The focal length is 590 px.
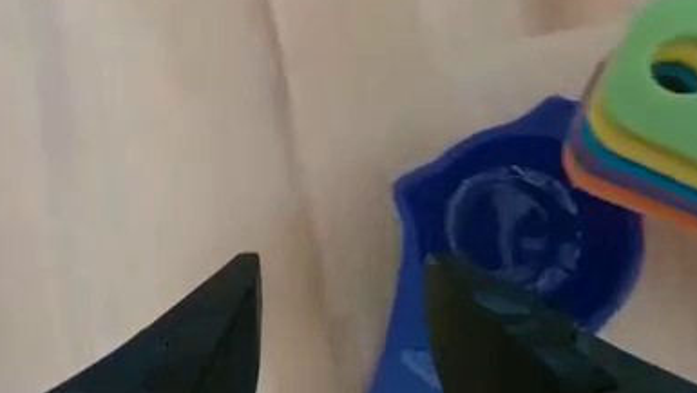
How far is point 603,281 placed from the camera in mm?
143

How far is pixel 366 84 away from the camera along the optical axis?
16.0 cm

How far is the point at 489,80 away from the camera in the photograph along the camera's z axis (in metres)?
0.16

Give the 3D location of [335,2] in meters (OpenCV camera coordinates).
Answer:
(-0.004, -0.053, 0.160)

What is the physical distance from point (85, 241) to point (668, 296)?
15.8 cm

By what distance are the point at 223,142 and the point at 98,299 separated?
0.191 ft

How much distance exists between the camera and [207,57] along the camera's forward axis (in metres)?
0.16

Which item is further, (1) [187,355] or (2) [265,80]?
(2) [265,80]

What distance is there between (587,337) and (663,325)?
96mm

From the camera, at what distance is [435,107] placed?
0.523 feet

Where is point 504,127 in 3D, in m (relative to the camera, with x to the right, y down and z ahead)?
(0.037, -0.017, 0.147)

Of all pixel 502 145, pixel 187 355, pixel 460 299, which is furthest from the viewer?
pixel 502 145

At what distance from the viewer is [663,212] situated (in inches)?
4.35

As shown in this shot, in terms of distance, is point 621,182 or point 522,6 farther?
point 522,6

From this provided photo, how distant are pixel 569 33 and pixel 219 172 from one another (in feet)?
0.33

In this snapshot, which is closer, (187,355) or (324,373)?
(187,355)

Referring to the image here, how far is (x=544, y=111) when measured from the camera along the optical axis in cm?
14.9

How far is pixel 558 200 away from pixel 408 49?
54 mm

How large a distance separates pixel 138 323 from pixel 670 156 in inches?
5.36

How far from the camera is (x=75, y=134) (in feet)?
0.54

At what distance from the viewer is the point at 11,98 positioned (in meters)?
0.17

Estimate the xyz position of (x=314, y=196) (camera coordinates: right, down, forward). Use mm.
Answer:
(-10, 0, 162)

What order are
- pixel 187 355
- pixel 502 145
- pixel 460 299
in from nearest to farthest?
pixel 187 355
pixel 460 299
pixel 502 145
